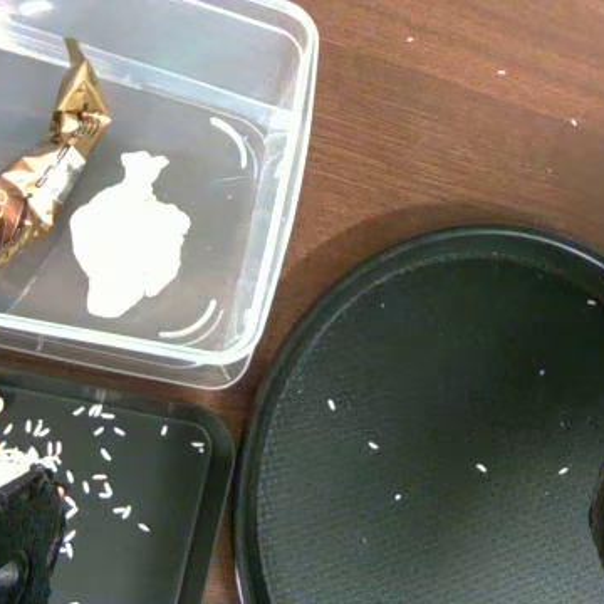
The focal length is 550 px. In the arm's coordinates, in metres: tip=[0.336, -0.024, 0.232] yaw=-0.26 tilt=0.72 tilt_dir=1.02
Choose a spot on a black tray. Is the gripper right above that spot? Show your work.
Black tray: pixel (131, 564)
Where the gripper would land: (229, 449)
Offset right in the image ≈ -0.050 m
Offset up in the image ≈ -0.062 m
Image right, in the arm's axes = (cos(yaw), sin(yaw)) = (cos(-0.26), sin(-0.26)) = (0.966, -0.257)
Image up, in the arm's axes = (-sin(yaw), cos(yaw)) = (0.257, 0.966)
Move = offset right × image right + offset up × image up = -0.050 × (0.966, -0.257) + (-0.062) × (0.257, 0.966) = (-0.064, -0.047) m
Target = tip + move = (0.336, -0.024) + (-0.064, -0.047) = (0.272, -0.071) m
Length of the move = √((-0.064)² + (-0.047)²) = 0.079 m
Lined up (within 0.02 m)? 0.079 ≥ 0.02, so no
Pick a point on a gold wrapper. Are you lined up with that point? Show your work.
Gold wrapper: pixel (22, 195)
Where the gripper would land: (229, 449)
Offset right in the image ≈ -0.119 m
Offset up in the image ≈ 0.134 m
Image right, in the arm's axes = (cos(yaw), sin(yaw)) = (cos(-0.26), sin(-0.26)) = (0.966, -0.257)
Image up, in the arm's axes = (-sin(yaw), cos(yaw)) = (0.257, 0.966)
Move = offset right × image right + offset up × image up = -0.119 × (0.966, -0.257) + 0.134 × (0.257, 0.966) = (-0.081, 0.160) m
Target = tip + move = (0.336, -0.024) + (-0.081, 0.160) = (0.255, 0.136) m
Length of the move = √((-0.081)² + 0.160²) = 0.179 m
Lined up (within 0.02 m)? 0.179 ≥ 0.02, so no
